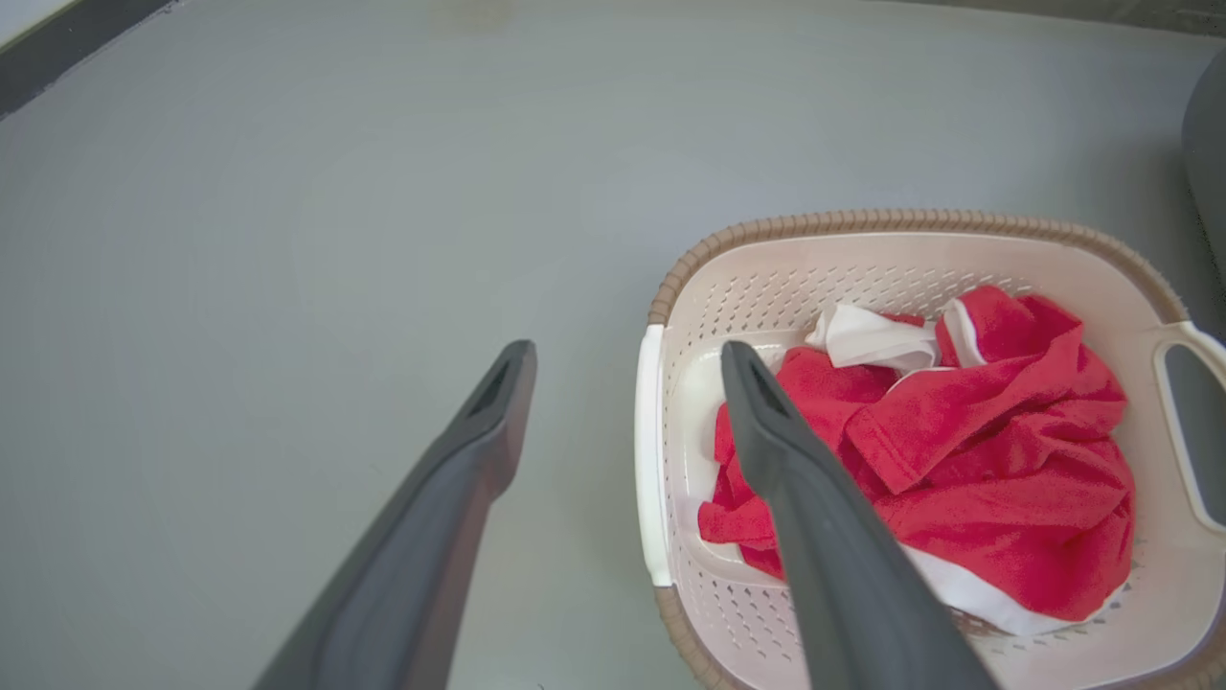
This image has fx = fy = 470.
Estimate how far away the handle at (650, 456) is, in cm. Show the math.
Actual size ≈ 10.8 cm
Edges: (646, 328), (655, 586)
Size in pixels = √((655 - 646)² + (586 - 328)²) = 258 px
Distance = focal length × actual size / size in pixels = 470 × 10.8 / 258 = 19.7 cm
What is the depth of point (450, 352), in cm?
36.1
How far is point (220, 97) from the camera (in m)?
0.429
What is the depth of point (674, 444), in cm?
31.9
